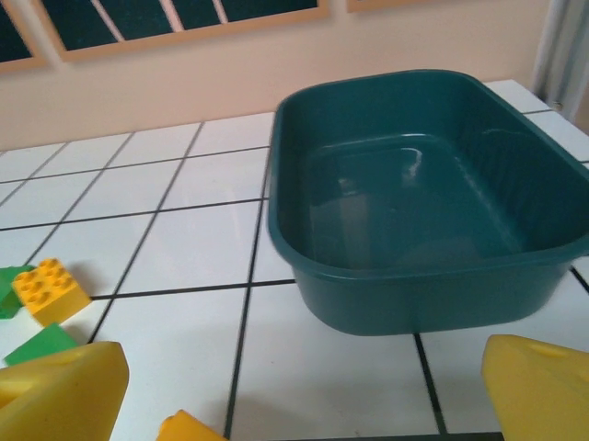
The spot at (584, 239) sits 5.8 inches from the camera.
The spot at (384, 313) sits 7.0 inches from the camera.
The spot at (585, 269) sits 8.4 inches from the camera.
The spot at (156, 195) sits 14.1 inches from the camera.
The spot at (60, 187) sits 15.9 inches from the camera.
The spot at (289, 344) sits 8.2 inches from the camera.
